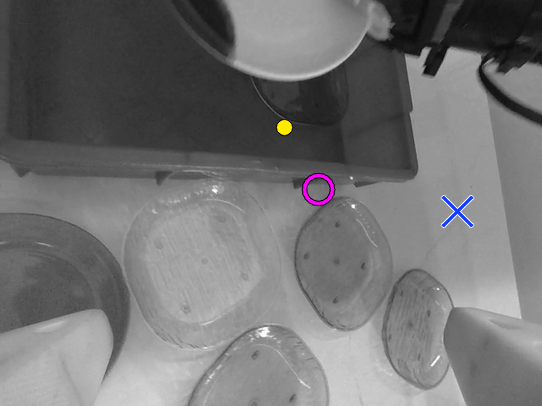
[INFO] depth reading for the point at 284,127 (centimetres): 38.7
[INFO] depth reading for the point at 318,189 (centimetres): 40.5
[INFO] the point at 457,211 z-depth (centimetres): 56.0
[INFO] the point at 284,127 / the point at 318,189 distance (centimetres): 8.5
